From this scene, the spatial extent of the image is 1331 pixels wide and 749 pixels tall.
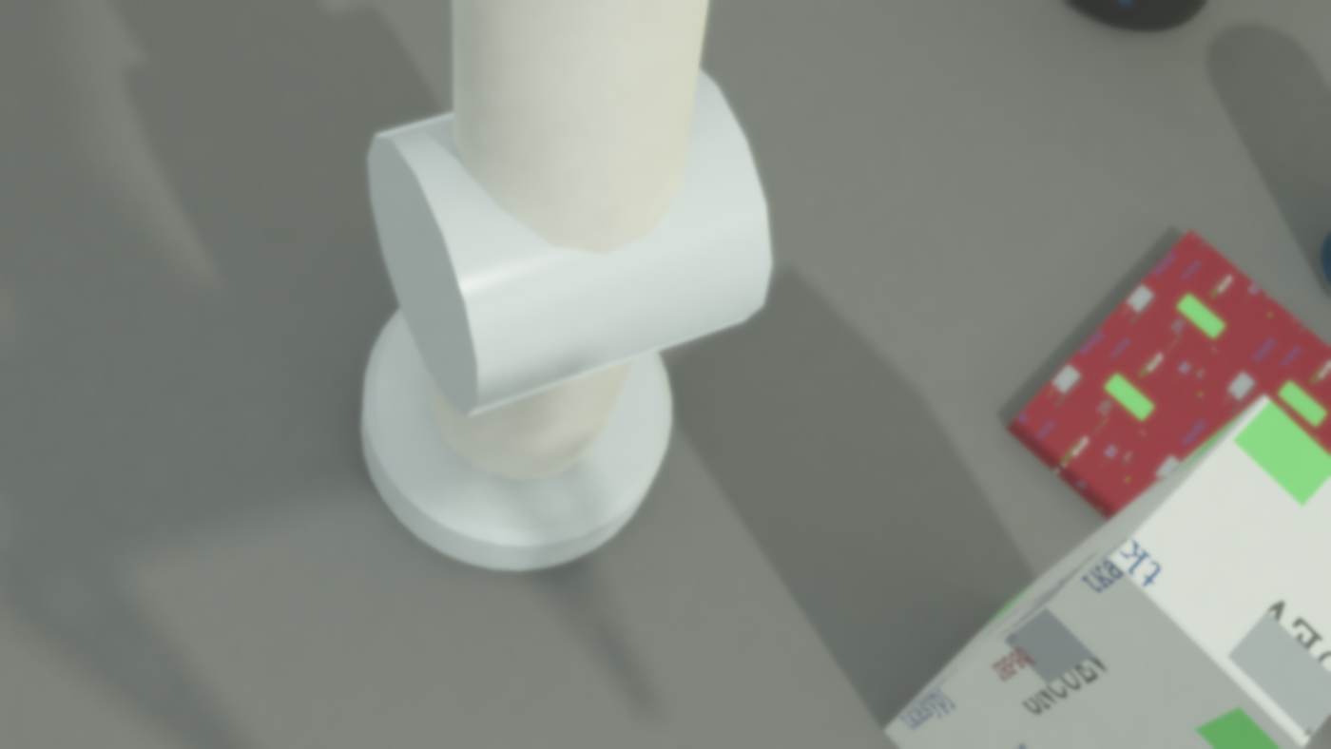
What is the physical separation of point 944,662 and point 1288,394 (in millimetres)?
192

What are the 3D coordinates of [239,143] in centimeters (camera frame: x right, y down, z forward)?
(-16.7, -9.1, 68.2)

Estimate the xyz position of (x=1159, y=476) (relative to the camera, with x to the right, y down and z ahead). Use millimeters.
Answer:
(194, 40, 685)

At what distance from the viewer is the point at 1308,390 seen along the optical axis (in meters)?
0.715

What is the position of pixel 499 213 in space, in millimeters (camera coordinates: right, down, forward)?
(-44, -43, 465)

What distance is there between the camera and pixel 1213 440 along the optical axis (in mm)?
495

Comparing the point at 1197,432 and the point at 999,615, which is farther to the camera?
the point at 1197,432

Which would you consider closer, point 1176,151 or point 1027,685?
point 1027,685

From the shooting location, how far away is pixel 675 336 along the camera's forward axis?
1.669 feet

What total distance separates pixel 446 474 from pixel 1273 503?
0.275 meters

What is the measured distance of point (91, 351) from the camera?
2.087 ft

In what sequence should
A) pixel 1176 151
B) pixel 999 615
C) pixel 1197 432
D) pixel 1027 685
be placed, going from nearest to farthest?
pixel 1027 685 → pixel 999 615 → pixel 1197 432 → pixel 1176 151

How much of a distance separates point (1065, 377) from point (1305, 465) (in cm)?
22.3

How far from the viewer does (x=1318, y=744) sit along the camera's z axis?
661 mm

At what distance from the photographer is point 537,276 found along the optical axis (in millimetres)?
468

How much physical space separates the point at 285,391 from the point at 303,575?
0.072 m

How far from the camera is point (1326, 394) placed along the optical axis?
71.6cm

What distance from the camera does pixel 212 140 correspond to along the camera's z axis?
681mm

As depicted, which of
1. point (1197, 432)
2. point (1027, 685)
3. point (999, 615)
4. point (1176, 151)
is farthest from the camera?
point (1176, 151)

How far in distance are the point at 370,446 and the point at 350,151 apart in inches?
5.44

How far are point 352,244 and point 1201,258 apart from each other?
35.1 cm

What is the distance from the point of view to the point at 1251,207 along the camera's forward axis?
761mm
